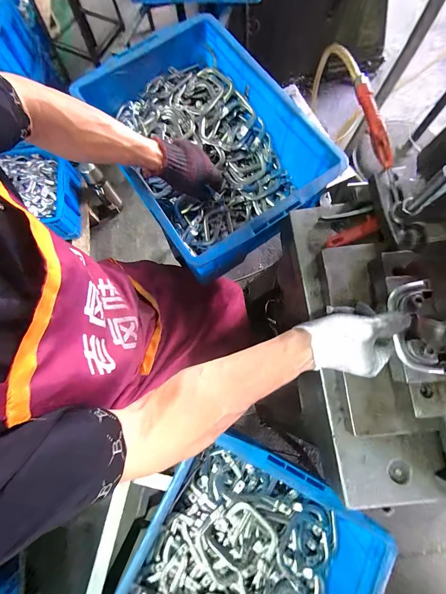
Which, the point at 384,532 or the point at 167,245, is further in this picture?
the point at 167,245

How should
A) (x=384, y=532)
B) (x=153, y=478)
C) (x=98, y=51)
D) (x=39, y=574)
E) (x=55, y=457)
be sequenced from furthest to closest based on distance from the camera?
(x=98, y=51)
(x=39, y=574)
(x=153, y=478)
(x=384, y=532)
(x=55, y=457)

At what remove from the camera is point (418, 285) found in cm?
30.2

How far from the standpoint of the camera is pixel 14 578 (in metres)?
0.851

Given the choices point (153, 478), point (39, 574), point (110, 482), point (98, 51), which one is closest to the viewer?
point (110, 482)

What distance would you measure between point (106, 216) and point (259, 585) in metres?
1.429

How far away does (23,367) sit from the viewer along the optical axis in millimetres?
208

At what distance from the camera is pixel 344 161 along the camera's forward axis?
18.96 inches

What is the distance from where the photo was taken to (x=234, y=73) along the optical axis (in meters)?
0.585

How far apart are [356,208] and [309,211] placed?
0.072 meters

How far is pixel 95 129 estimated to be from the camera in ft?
1.297

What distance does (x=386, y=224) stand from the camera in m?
0.399

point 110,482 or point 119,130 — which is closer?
point 110,482

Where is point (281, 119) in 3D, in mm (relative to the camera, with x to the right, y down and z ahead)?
(122, -369, 542)

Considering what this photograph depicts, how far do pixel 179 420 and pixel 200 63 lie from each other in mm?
760

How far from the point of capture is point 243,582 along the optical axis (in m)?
0.469

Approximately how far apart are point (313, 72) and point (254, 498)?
2.112 metres

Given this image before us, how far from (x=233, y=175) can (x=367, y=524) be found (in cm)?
69.5

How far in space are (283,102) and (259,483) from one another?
0.758 meters

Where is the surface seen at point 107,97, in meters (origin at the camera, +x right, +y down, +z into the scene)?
(-0.255, -0.438, 0.574)

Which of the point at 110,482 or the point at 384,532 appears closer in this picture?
the point at 110,482

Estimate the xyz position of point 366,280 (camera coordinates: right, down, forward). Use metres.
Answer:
(0.213, -0.024, 0.388)

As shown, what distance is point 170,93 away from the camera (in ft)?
1.925
